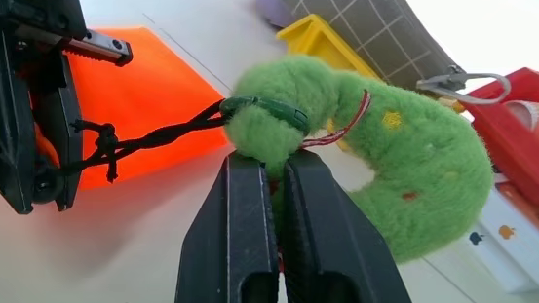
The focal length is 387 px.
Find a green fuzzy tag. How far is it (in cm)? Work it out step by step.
Location: (379, 157)
Edge pixels: (252, 68), (476, 222)
Size in pixels = sqrt((476 - 252)^2 + (222 - 68)^2) = 272 px
Real size ≈ 7.2 cm
Depth = focal length * real size / size in pixels = 387 * 7.2 / 272 = 10.2 cm
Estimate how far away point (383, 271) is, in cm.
6.1
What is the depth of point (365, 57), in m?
0.404
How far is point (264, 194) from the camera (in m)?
0.073
